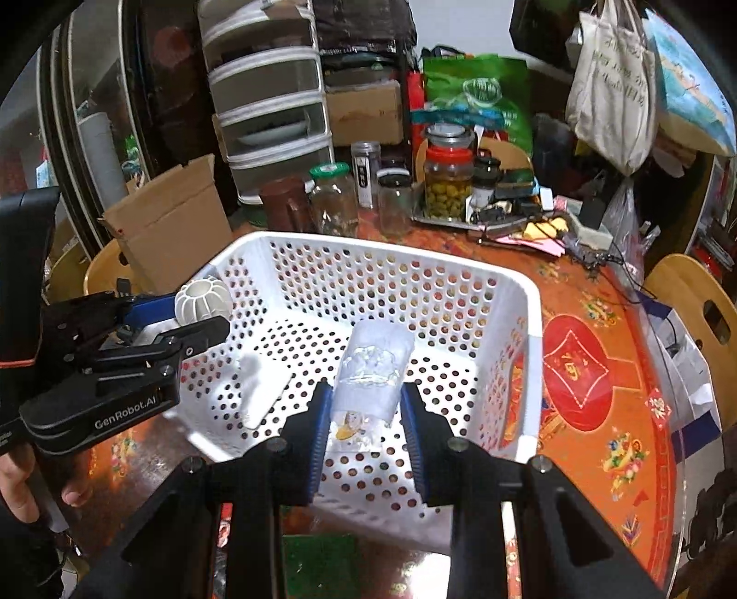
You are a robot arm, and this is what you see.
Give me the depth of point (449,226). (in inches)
~19.4 in.
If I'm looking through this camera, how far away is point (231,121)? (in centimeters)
~41.6 cm.
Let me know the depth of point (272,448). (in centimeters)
~7.3 cm.
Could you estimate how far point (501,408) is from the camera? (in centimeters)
~17.8 cm.
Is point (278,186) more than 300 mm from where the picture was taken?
Yes.
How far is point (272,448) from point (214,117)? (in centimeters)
~127.6 cm.
